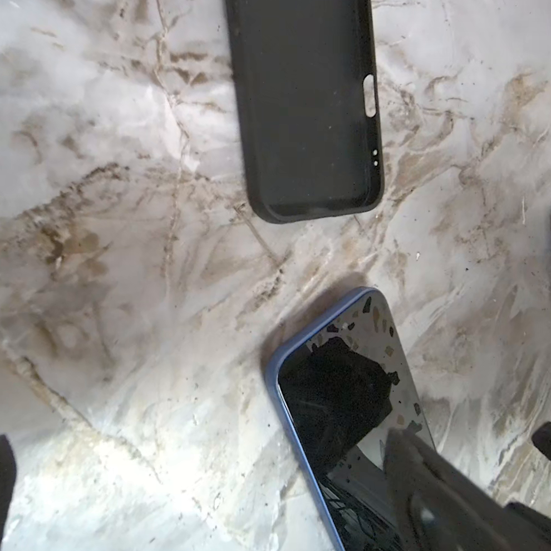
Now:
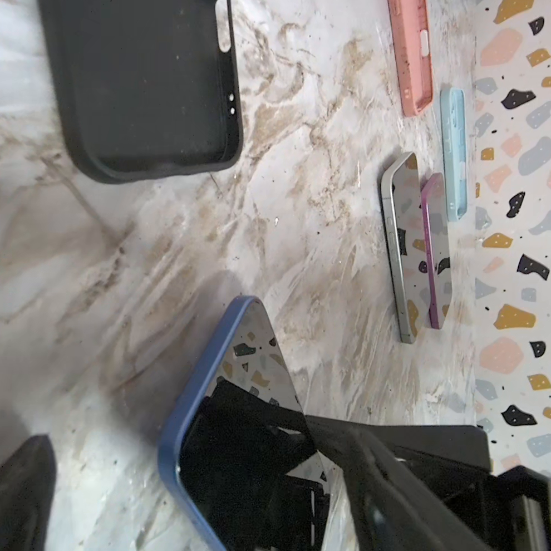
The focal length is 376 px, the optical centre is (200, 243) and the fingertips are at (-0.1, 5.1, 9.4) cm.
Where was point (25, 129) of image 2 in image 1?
[225, 189]
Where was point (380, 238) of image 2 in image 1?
out of view
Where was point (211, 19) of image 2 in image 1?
[360, 91]
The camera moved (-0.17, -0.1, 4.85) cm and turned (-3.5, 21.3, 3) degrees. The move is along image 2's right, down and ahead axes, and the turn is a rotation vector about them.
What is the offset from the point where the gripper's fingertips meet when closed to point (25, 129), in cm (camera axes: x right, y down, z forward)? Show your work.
Same point in image 1: (225, 189)
Lens distortion: small
With the camera's turn undone = (225, 189) rotated by (3.5, -21.3, -3) degrees = (77, 164)
Disparity in x = 77 − 25 = 52 px
Pixels from centre = 77 − 200 = -123 px
Depth = (focal length × move right − pixels from centre × move ahead) ÷ disparity = (376 × (-0.17) − (-123) × 4.85) ÷ 52 = (-63.92 − (-596.55)) ÷ 52 = 532.63 ÷ 52 = 10.2 cm
Right of the camera ≈ -4.8 cm
Down from the camera ≈ -2.9 cm
Offset = (right, down, depth) − fingertips = (-4.8, -2.9, 10.2) − (-0.1, 5.1, 9.4) = (-4.7, -8.0, 0.8) cm
Is that point where the fingertips would close? no
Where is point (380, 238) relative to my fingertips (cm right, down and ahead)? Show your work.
Same point in image 1: out of view, so can't triangulate
Depth by eye ≈ 29.1 cm
Right of the camera = (x − centre x) × depth ÷ focal length = (380 − 200) × 29.1 ÷ 376 = 13.9 cm
Down from the camera = (y − centre y) × depth ÷ focal length = (238 − 243) × 29.1 ÷ 376 = -0.4 cm
Offset = (right, down, depth) − fingertips = (13.9, -0.4, 29.1) − (-0.1, 5.1, 9.4) = (14.0, -5.5, 19.7) cm
Is that point where the fingertips would close? no
